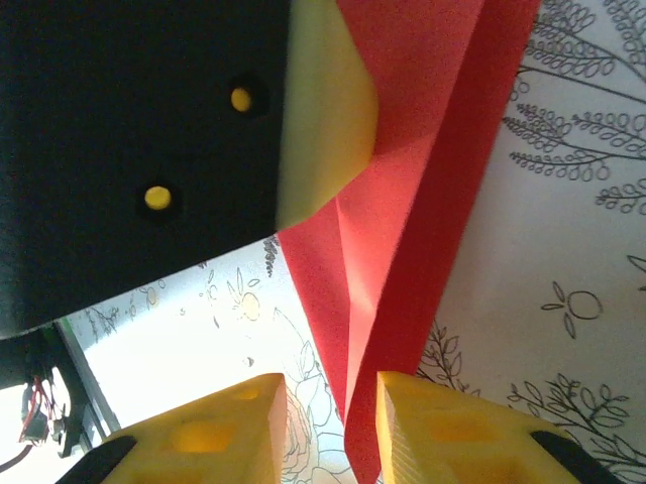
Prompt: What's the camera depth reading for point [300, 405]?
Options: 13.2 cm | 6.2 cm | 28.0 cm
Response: 13.2 cm

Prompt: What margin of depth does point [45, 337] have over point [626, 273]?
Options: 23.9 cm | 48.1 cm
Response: 23.9 cm

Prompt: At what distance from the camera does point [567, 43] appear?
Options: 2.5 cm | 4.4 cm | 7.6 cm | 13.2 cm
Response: 7.6 cm

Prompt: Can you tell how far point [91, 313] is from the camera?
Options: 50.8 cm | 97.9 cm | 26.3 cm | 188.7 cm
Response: 26.3 cm

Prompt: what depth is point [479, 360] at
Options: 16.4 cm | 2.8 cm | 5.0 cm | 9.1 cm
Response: 9.1 cm

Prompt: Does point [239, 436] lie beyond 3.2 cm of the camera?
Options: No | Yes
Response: Yes

